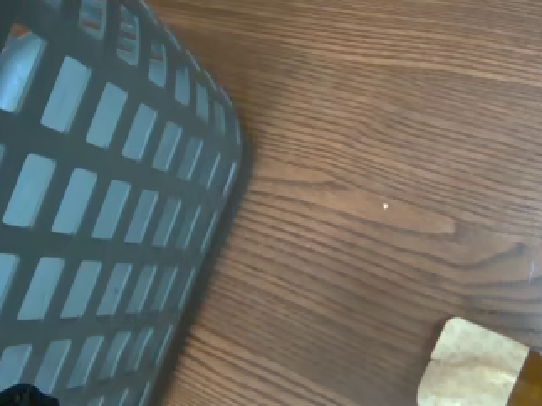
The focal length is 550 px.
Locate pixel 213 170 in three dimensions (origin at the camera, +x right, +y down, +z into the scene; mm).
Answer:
(-31, -18, 310)

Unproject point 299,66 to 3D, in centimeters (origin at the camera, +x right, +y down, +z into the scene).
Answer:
(2.0, -9.3, 37.7)

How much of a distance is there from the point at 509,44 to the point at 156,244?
236 mm

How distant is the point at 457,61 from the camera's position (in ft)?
1.091

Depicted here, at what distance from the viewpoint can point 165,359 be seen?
340mm

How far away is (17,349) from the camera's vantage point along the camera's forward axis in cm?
21.4

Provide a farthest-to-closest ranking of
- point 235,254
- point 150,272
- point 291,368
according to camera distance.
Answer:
1. point 235,254
2. point 291,368
3. point 150,272

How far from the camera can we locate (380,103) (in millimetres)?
348

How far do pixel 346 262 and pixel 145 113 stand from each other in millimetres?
160

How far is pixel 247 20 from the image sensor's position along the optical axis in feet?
1.316

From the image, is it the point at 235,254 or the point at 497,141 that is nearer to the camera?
the point at 497,141

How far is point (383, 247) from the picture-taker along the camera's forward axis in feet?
1.080

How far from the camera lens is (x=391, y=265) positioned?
0.325 meters

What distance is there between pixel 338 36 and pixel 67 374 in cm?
26.3

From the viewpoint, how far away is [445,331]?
0.285 m

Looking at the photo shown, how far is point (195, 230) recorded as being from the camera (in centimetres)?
31.2

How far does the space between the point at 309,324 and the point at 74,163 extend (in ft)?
0.611

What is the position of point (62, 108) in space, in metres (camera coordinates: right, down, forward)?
(-0.072, -0.033, 0.196)

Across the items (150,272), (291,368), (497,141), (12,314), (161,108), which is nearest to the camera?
(12,314)

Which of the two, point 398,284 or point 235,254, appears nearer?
point 398,284

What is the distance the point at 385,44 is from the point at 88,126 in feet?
0.709

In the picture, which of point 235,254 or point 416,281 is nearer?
point 416,281

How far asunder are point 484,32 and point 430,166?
0.089 metres
